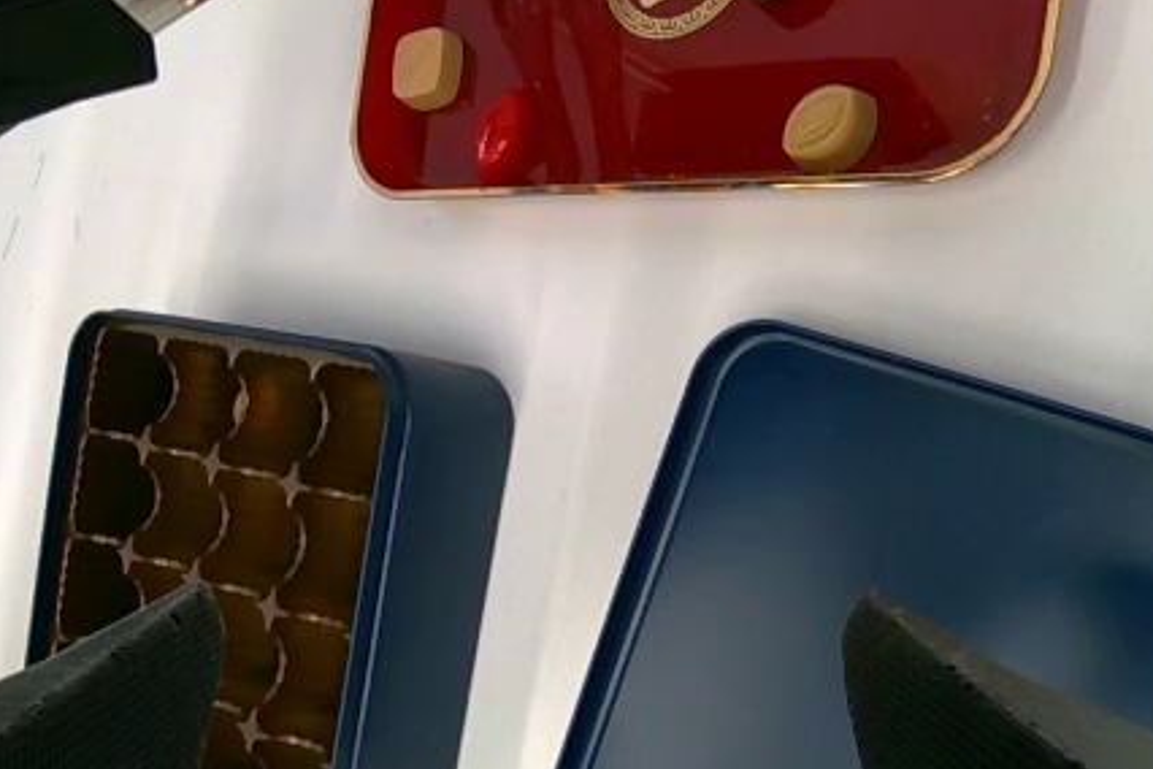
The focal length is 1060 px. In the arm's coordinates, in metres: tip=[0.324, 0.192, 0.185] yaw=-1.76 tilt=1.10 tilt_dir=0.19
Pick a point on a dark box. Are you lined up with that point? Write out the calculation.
Dark box: pixel (423, 569)
Going straight down, the gripper lands at: (902, 609)
Error right in the picture ≈ -0.142 m
Error up in the picture ≈ 0.011 m
Picture right, in the arm's axes = (cos(yaw), sin(yaw)) = (cos(-1.76), sin(-1.76)) = (-0.188, -0.982)
Picture up, in the arm's axes = (-sin(yaw), cos(yaw)) = (0.982, -0.188)
Move = error right · picture right + error up · picture up = -0.142 · (-0.188, -0.982) + 0.011 · (0.982, -0.188) = (0.037, 0.137) m
New position = tip + move = (0.324, 0.192) + (0.037, 0.137) = (0.361, 0.329) m
Length of the move = √(0.037² + 0.137²) = 0.142 m
Lined up (within 0.02 m)? 0.142 ≥ 0.02, so no
